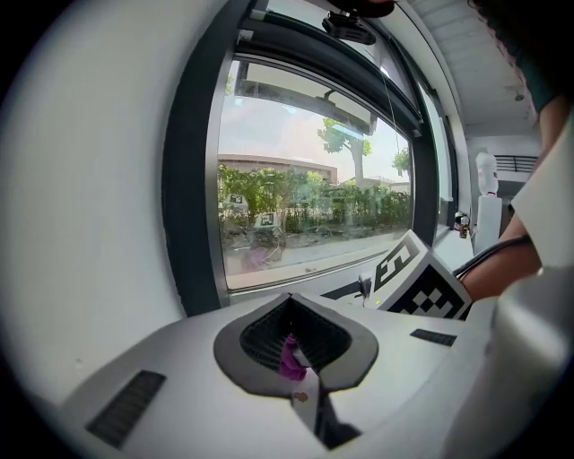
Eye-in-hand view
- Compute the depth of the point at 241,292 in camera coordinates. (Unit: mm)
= 263
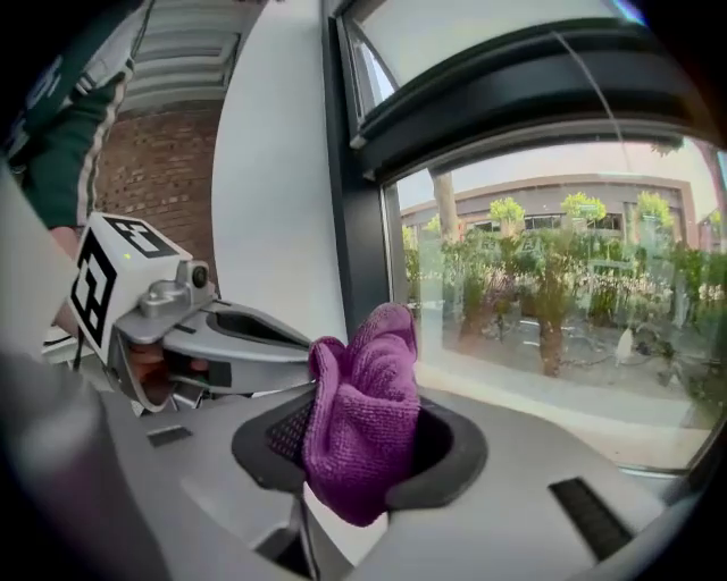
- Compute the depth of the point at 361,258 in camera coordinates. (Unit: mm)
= 381
